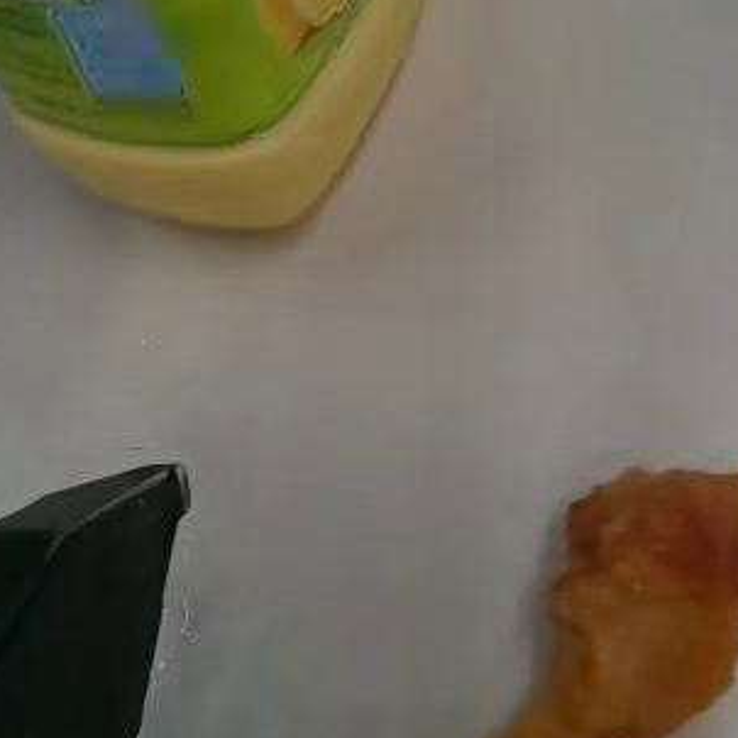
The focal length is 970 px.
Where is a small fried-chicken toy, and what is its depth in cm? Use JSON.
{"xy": [626, 643], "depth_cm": 15.6}
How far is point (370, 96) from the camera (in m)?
0.20
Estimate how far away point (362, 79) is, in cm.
19.7
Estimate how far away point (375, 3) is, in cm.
19.6
